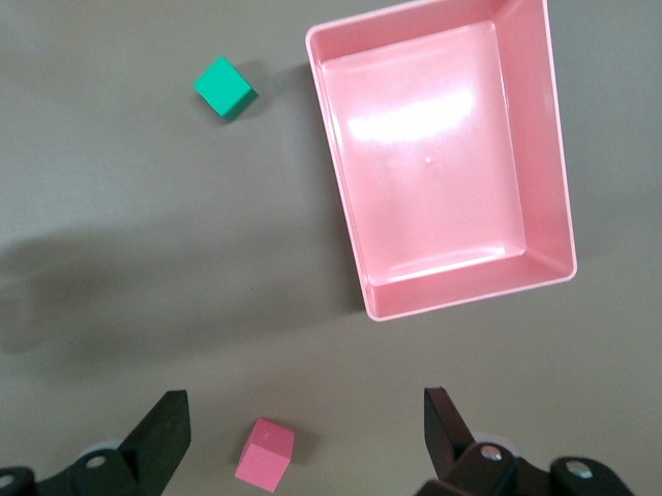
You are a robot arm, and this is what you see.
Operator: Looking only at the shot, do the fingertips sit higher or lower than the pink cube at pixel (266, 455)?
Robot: The fingertips are higher in the shot.
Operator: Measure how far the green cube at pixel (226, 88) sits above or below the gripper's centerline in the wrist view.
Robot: Around 21.0 centimetres up, I think.
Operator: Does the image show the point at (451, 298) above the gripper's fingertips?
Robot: Yes.
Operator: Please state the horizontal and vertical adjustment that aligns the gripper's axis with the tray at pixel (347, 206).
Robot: The alignment correction needed for the tray at pixel (347, 206) in the end effector's frame is 2.9 centimetres right and 7.5 centimetres up.
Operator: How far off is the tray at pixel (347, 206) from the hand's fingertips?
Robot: approx 30.4 centimetres
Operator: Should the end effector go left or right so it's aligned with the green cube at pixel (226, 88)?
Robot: I'd say left.
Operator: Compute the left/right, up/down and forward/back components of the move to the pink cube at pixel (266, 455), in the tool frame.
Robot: The fingertips will meet the pink cube at pixel (266, 455) after a gripper-frame move of 7.7 centimetres left, 26.4 centimetres down and 35.2 centimetres forward.
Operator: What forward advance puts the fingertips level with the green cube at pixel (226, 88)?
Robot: Still 32.1 centimetres.
